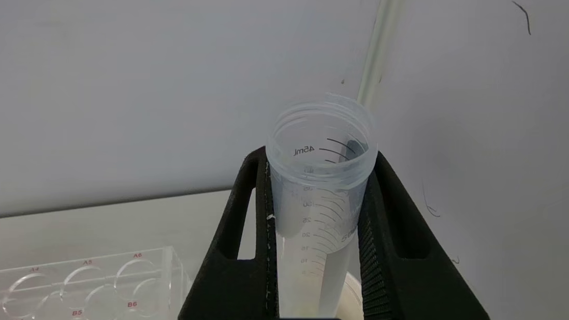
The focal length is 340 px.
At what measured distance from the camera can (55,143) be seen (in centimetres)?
30.5

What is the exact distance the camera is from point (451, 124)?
0.218 metres

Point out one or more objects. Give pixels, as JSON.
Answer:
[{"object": "clear graduated test tube", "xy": [319, 187]}]

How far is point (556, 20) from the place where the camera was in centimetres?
14.1

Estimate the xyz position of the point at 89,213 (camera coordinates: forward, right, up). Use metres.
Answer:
(0.357, -0.209, -0.057)

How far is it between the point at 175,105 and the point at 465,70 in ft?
0.744

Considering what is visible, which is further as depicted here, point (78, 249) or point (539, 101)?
point (78, 249)

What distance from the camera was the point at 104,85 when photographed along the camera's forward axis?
0.889 ft

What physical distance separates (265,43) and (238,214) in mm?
183

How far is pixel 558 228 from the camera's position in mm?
150

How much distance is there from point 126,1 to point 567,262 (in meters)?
0.289

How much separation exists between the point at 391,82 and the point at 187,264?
0.252m

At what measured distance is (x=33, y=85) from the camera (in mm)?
259

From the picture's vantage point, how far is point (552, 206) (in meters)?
0.152

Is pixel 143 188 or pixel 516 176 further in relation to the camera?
pixel 143 188

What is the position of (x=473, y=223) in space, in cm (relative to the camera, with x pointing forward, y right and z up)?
(20.6, 11.7, -4.0)

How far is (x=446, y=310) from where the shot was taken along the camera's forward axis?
0.286ft
